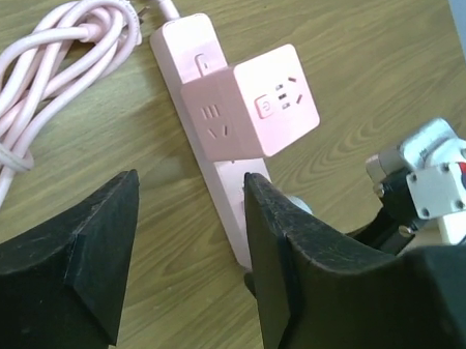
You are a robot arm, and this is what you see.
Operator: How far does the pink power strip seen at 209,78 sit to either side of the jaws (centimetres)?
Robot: right by 0.8
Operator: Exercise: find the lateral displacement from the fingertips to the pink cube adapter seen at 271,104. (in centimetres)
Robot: right by 4.6
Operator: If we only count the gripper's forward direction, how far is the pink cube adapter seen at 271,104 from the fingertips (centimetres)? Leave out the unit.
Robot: 8.9
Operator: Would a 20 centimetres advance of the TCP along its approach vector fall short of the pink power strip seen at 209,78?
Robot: no
